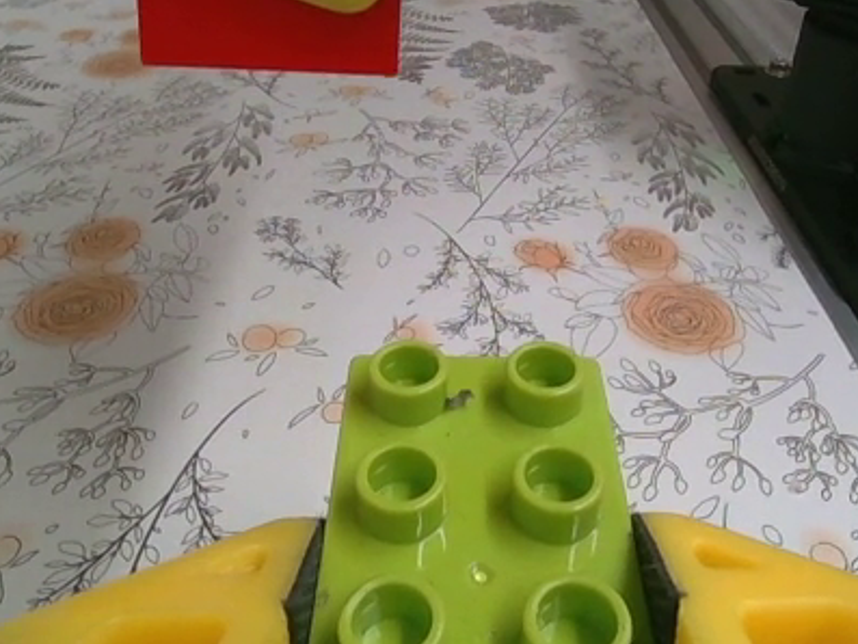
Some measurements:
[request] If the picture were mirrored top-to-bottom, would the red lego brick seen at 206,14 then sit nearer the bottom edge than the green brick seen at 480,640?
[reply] Yes.
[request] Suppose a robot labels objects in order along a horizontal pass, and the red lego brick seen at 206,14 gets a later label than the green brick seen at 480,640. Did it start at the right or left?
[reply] Right.
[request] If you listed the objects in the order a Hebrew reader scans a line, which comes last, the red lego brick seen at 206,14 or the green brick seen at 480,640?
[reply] The red lego brick.
